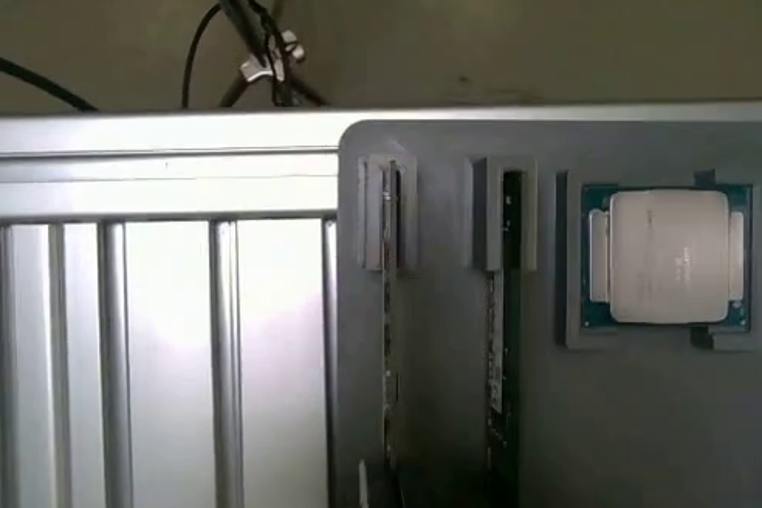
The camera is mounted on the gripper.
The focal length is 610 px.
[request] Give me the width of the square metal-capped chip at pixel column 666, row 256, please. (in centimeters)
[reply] around 5.2 cm
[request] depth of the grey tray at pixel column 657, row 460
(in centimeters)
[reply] around 20.5 cm
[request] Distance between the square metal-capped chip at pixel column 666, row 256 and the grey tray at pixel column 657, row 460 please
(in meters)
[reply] around 0.071 m
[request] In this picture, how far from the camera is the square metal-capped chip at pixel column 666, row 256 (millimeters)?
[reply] around 190 mm
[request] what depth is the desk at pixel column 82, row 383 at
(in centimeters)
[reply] around 21.6 cm
